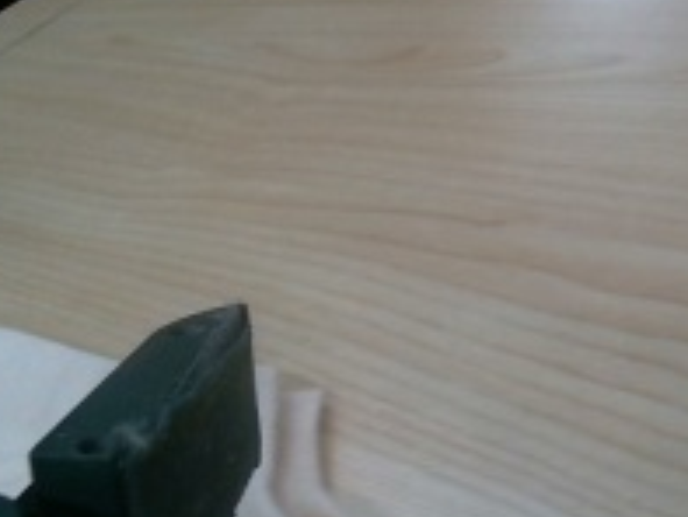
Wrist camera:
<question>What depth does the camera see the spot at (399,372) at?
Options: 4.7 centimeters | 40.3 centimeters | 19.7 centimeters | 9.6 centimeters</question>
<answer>19.7 centimeters</answer>
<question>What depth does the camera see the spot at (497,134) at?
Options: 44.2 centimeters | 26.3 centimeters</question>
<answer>26.3 centimeters</answer>
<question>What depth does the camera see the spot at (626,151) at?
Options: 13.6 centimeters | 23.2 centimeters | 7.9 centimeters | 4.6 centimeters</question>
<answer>23.2 centimeters</answer>
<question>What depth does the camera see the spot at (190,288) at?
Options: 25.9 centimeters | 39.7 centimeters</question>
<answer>25.9 centimeters</answer>
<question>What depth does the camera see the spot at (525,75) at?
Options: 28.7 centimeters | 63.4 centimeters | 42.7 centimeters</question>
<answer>28.7 centimeters</answer>
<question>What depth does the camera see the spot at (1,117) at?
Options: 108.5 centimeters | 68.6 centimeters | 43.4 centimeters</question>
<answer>43.4 centimeters</answer>
